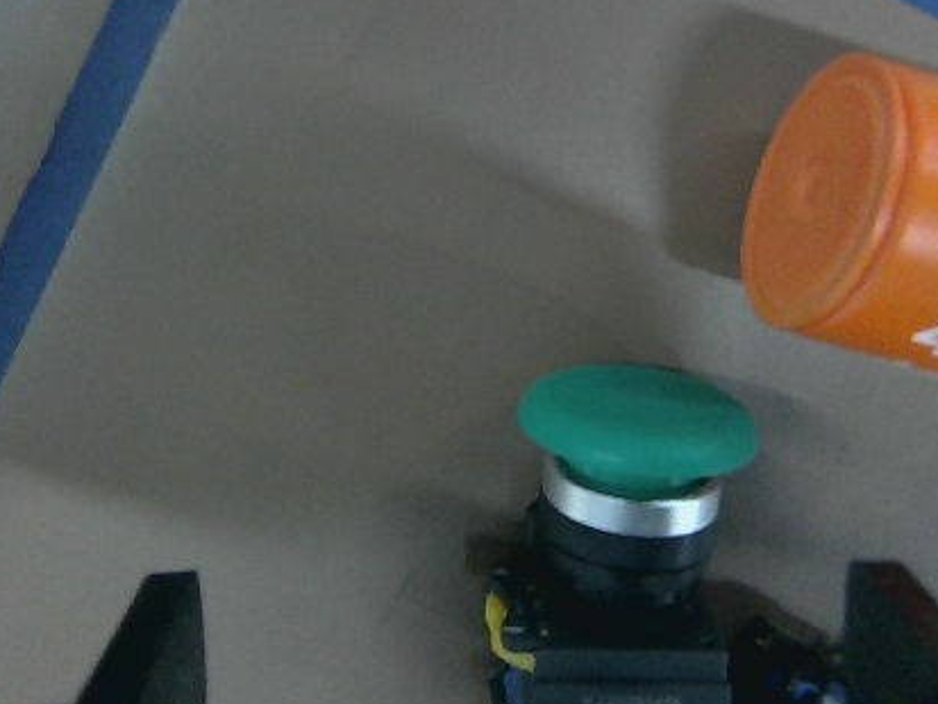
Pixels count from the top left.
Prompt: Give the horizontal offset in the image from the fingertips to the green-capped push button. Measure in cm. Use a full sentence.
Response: I need to move sideways to line up with the green-capped push button, and the move is 1.9 cm right.

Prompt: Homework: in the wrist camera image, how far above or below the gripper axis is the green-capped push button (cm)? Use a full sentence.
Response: The TCP, moving up or down in the tool frame to center on the green-capped push button, needs to go 2.3 cm up.

